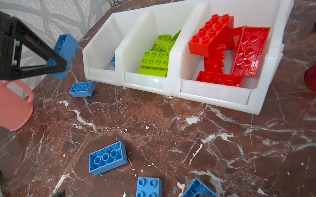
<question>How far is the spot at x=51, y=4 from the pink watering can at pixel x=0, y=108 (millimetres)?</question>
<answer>417 mm</answer>
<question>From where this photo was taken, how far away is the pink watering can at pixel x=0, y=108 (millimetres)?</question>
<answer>348 mm</answer>
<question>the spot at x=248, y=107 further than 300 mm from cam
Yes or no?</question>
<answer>no</answer>
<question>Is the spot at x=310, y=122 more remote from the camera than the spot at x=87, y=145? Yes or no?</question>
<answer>no</answer>
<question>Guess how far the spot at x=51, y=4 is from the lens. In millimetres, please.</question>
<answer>560 mm</answer>
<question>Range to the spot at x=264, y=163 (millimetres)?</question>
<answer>217 mm</answer>
